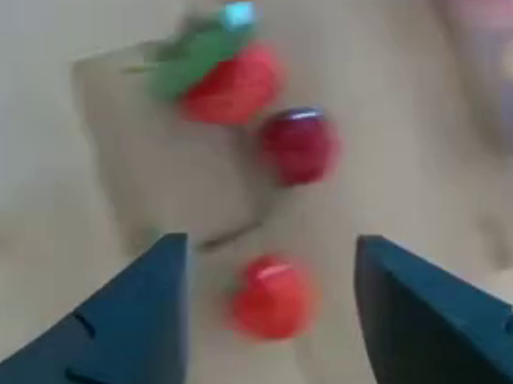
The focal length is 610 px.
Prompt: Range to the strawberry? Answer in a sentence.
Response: It's 17.4 centimetres away.

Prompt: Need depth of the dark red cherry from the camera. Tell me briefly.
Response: Around 18.7 centimetres.

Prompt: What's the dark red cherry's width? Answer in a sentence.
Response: It's about 2.3 centimetres across.

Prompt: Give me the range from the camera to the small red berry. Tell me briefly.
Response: 18.8 centimetres from the camera.

